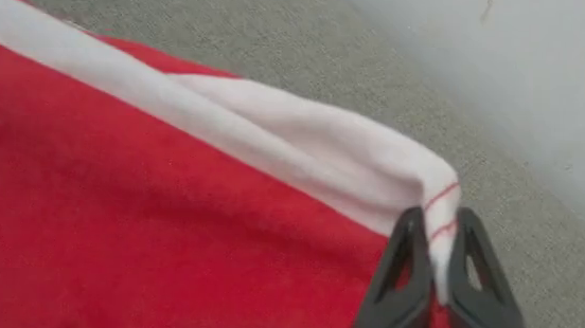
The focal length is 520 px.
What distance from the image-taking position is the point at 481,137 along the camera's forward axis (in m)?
0.297

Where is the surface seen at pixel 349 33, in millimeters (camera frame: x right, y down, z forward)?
(35, -82, 330)

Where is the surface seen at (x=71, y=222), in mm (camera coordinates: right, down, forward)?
(-64, 18, 180)

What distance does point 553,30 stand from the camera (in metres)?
0.321

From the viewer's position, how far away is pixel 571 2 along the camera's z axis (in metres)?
0.300

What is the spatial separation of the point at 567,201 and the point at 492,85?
0.373 ft

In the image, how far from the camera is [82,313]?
0.168 m

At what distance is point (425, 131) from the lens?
289 mm

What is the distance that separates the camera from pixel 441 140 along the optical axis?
0.288 m

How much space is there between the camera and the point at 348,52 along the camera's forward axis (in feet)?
1.047

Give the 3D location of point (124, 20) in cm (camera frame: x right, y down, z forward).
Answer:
(-8.2, -7.3, 29.4)

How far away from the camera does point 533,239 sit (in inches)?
9.98

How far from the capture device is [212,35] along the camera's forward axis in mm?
301

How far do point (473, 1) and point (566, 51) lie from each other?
0.080 metres
